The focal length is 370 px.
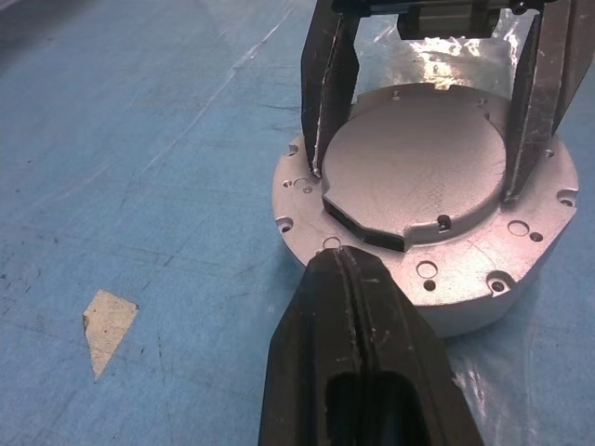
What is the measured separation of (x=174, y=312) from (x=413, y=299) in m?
0.093

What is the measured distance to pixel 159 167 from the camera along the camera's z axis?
200mm

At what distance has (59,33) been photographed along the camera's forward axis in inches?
13.91

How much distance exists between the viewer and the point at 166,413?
11.9cm

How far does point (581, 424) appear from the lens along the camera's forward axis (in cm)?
9.7

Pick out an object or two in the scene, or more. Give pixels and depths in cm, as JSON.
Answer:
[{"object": "small pale scrap", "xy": [107, 315], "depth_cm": 14.7}]

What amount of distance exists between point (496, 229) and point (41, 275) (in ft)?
0.613

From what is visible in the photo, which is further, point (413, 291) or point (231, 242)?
point (231, 242)

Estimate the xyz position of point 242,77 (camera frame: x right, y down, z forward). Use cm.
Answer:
(-3.8, -9.9, 24.2)

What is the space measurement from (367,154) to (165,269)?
0.097 meters

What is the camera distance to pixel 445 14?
13.2 cm

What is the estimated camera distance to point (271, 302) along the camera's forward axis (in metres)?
0.137

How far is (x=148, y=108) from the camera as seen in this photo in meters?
0.240

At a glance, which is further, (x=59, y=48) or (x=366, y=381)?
(x=59, y=48)

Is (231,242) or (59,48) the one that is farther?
(59,48)

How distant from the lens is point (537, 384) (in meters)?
0.104

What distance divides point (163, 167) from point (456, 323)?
0.165 meters

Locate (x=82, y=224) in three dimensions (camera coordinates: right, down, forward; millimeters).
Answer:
(-109, -1, 183)
